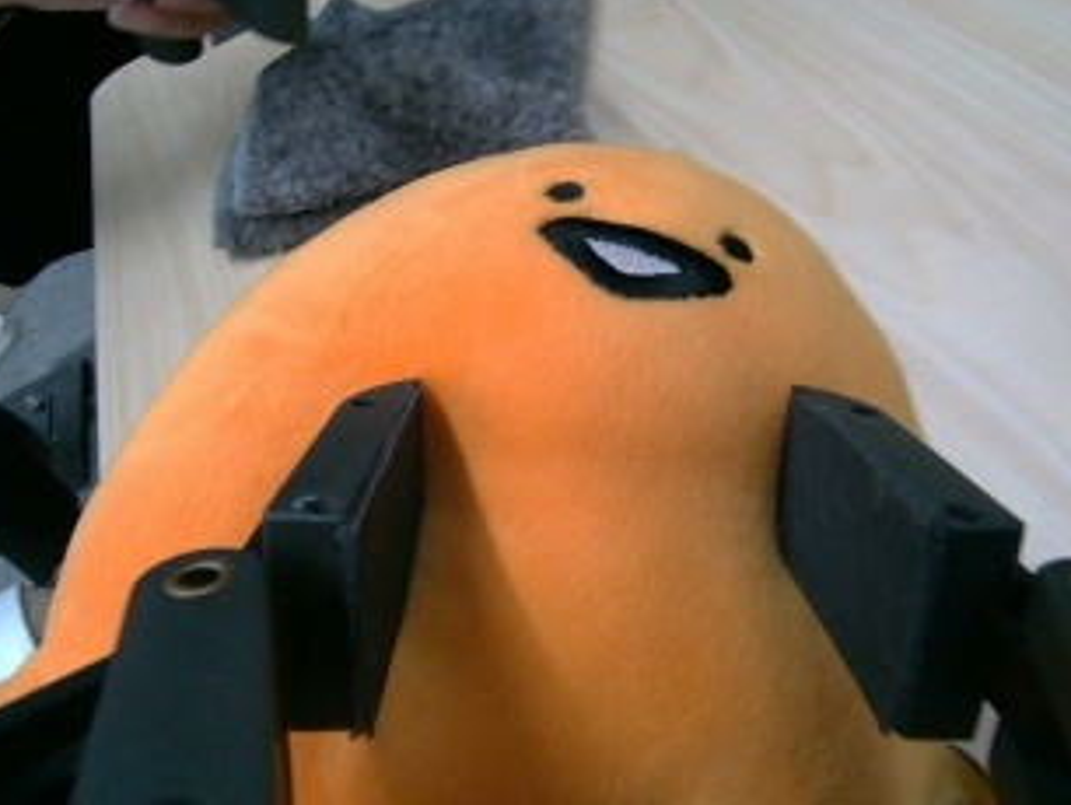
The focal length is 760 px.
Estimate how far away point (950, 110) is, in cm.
23.1
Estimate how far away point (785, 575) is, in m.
0.096
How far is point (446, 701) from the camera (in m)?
0.090
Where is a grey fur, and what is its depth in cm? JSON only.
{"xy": [421, 85], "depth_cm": 25.2}
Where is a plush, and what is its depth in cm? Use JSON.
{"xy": [607, 306], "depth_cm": 10.8}
